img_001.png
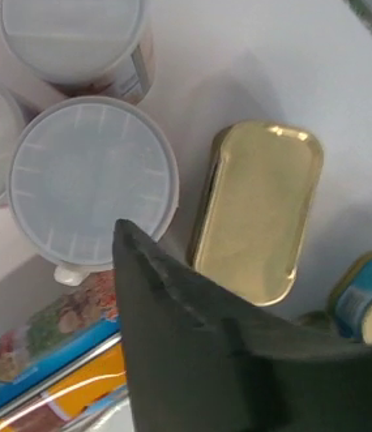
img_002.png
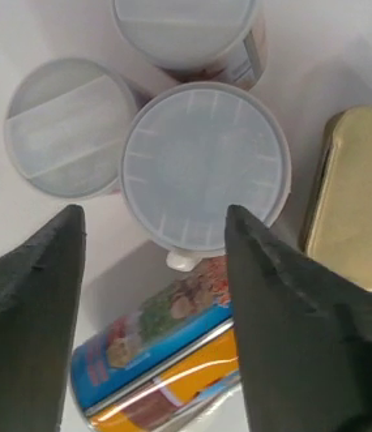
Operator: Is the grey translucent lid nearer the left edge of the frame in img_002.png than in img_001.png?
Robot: no
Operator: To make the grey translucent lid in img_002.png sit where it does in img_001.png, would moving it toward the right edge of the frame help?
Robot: no
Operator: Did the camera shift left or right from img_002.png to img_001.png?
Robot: right
